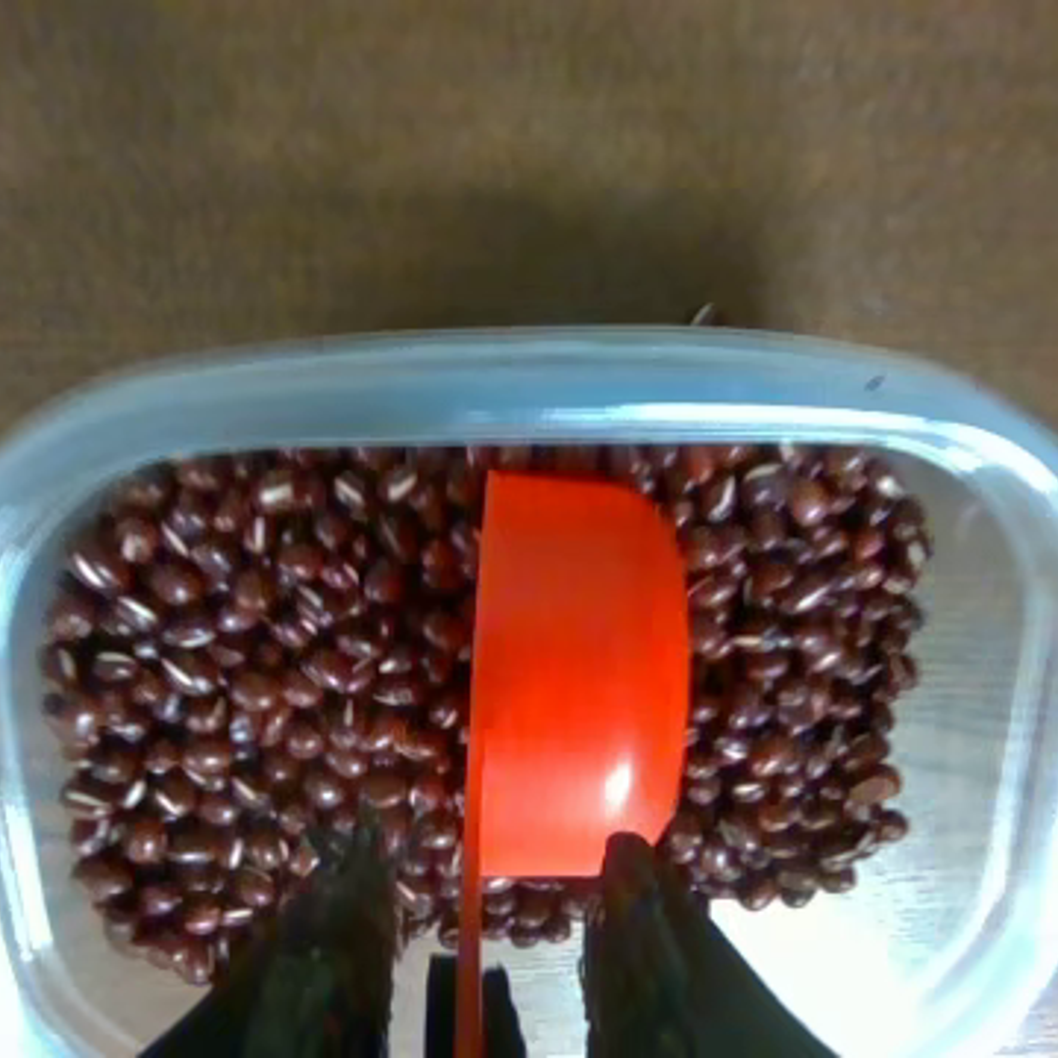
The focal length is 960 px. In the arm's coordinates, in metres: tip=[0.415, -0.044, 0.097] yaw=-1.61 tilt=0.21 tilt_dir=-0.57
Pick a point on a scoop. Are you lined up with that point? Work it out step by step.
Scoop: pixel (580, 621)
Spot straight below the gripper: (482, 769)
Error right in the image ≈ 0.012 m
Error up in the image ≈ 0.017 m
Image right, in the arm's axes = (cos(yaw), sin(yaw)) = (cos(-1.61), sin(-1.61)) = (-0.039, -0.999)
Image up, in the arm's axes = (-sin(yaw), cos(yaw)) = (0.999, -0.039)
Move = error right × image right + error up × image up = 0.012 × (-0.039, -0.999) + 0.017 × (0.999, -0.039) = (0.017, -0.013) m
Target = tip + move = (0.415, -0.044) + (0.017, -0.013) = (0.432, -0.057) m
Distance to move = √(0.017² + (-0.013)²) = 0.021 m
Lined up (within 0.02 m)? 0.021 ≥ 0.02, so no
